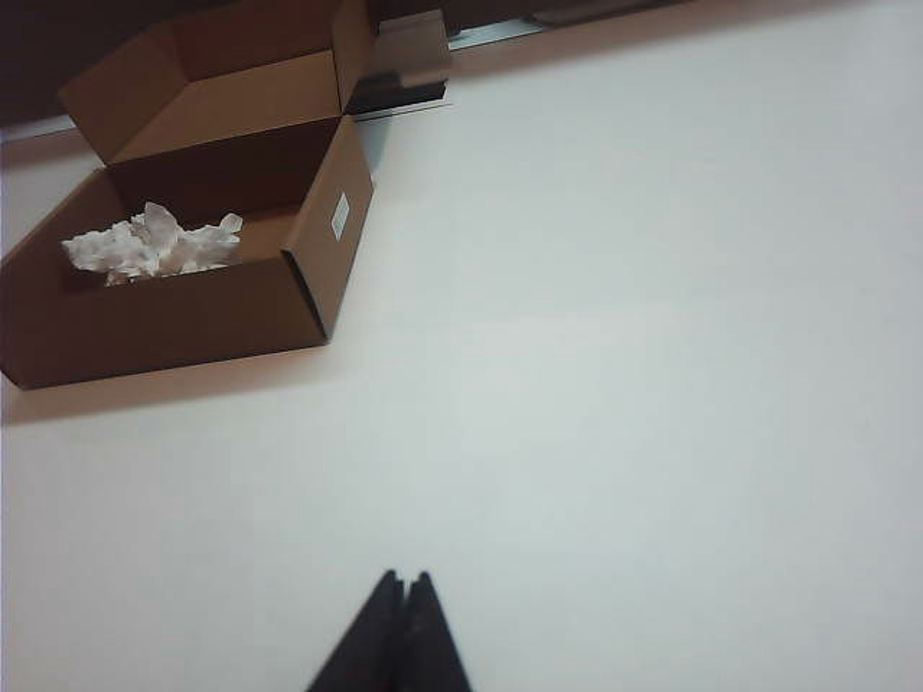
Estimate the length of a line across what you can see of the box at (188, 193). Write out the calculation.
Physical size ~ 21.2 cm
Edge pixels: (72, 193), (371, 193)
Size in the image = 371 - 72 = 299 px
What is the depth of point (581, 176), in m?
0.453
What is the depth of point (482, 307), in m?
0.365
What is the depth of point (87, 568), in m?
0.285
